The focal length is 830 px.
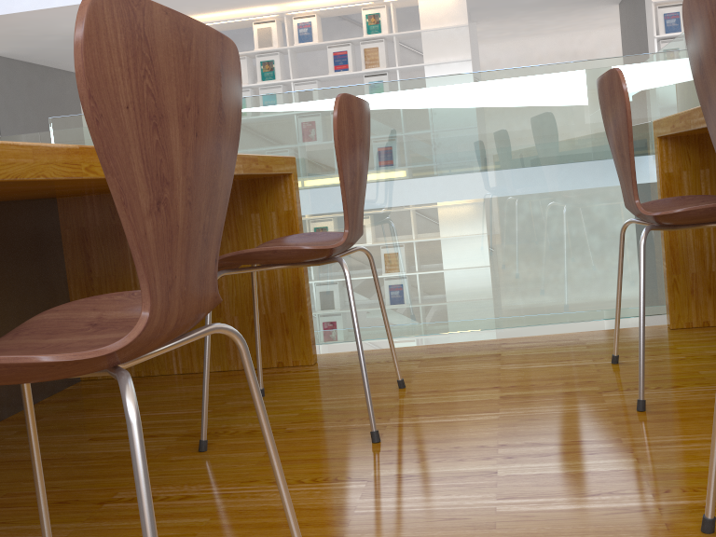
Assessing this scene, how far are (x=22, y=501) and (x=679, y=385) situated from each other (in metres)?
1.35

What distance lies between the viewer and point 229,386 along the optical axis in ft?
7.42

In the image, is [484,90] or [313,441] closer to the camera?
[313,441]

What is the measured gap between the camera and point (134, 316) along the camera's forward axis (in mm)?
1030

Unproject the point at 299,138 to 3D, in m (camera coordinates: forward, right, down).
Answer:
(2.47, -0.17, -0.39)

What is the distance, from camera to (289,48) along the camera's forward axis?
8.31 m

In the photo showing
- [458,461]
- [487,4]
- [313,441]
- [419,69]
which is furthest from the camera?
[487,4]

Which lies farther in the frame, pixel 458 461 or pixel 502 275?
pixel 502 275

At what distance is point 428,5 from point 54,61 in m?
4.84

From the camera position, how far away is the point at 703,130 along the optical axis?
1.96m

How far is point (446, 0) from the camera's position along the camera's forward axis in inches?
315

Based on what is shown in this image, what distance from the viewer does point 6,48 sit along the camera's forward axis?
908 centimetres

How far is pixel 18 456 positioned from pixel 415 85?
1433 millimetres

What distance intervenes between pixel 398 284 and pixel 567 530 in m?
1.38

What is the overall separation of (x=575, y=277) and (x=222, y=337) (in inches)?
41.7

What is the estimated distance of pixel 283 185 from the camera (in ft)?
7.74

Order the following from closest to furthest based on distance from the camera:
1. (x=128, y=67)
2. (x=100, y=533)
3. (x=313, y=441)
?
(x=128, y=67)
(x=100, y=533)
(x=313, y=441)

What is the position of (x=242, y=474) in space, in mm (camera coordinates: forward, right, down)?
(1547, -212, 379)

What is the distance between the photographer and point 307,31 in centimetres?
828

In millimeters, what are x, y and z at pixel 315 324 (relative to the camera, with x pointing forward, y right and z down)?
(2528, -128, 171)

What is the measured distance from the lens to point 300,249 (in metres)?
1.65

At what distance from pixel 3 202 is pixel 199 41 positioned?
1605 mm

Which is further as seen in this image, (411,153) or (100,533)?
(411,153)
